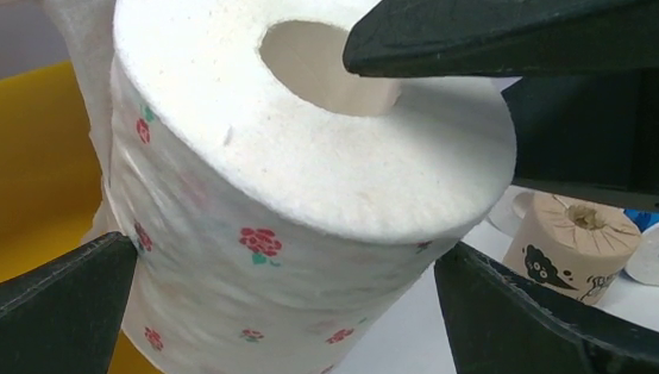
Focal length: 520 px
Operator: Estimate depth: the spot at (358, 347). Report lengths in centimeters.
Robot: 51.5 centimeters.
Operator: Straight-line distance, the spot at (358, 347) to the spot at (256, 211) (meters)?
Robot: 0.448 meters.
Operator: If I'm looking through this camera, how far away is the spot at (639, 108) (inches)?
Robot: 6.1 inches.
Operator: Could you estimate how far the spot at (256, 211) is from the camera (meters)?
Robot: 0.097 meters.
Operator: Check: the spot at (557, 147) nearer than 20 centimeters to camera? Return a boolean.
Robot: True
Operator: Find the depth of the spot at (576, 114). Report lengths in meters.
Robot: 0.162 meters.
